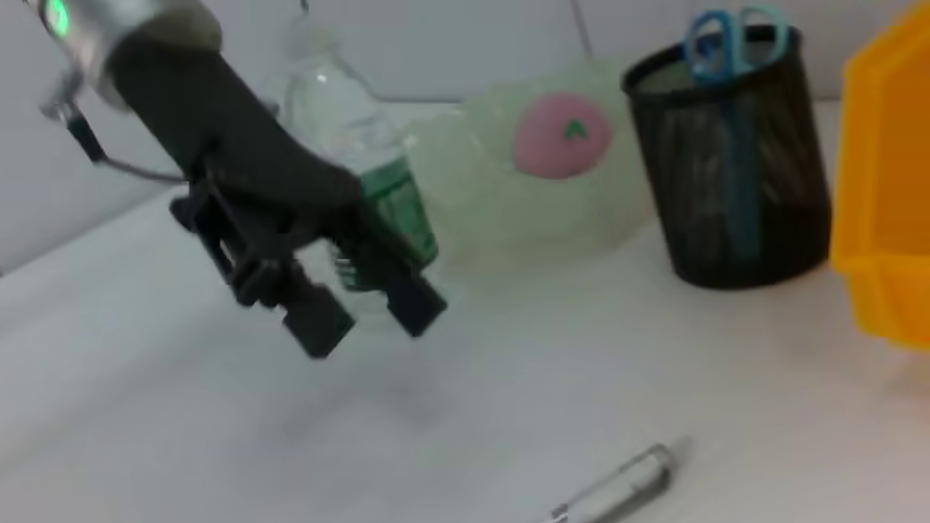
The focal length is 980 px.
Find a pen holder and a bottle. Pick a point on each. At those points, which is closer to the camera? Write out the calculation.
Pen holder: at (730, 149), depth ~ 44.0 cm
Bottle: at (335, 117), depth ~ 51.6 cm
Depths: 44.0 < 51.6
Closer: pen holder
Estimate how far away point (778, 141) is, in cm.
43.7
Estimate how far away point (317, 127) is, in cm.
51.6
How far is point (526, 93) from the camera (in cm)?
70.8
